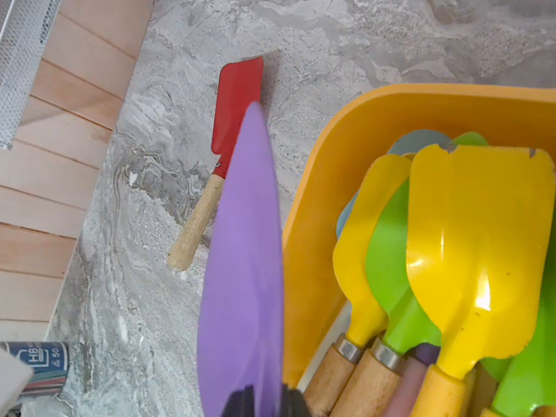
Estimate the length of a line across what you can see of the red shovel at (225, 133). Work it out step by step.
True size ≈ 19.8 cm
Edges: (187, 268), (247, 60)
Size in the image = sqrt((247 - 187)^2 + (268 - 60)^2) = 216 px
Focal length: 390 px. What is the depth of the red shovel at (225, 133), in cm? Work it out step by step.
Depth = focal length * true size / size in the image = 390 * 19.8 / 216 = 35.8 cm
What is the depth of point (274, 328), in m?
0.087
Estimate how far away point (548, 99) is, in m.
0.163
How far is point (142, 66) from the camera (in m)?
0.581
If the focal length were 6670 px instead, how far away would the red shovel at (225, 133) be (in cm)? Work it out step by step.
Depth = focal length * true size / size in the image = 6670 * 19.8 / 216 = 611.4 cm
